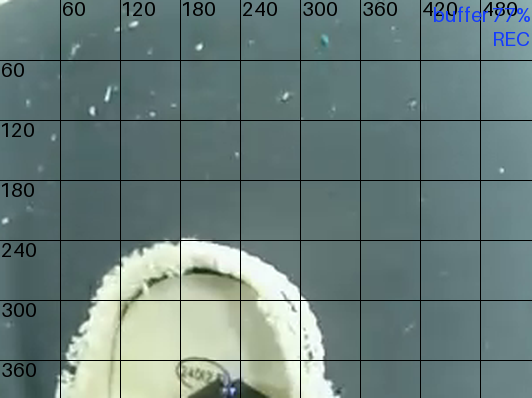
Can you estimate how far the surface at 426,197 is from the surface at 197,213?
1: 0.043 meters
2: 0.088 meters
2

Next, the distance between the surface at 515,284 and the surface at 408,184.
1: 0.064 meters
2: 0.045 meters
1

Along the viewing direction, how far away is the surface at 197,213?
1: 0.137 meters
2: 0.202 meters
1

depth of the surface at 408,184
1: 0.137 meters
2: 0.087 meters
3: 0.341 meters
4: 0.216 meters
1

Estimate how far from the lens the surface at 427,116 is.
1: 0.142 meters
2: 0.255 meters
1

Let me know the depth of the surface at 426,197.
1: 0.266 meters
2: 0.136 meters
2

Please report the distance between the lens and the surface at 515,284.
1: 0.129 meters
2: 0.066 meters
1

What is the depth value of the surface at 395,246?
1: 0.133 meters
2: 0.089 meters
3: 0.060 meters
1

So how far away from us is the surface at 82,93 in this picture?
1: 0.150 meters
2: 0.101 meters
1

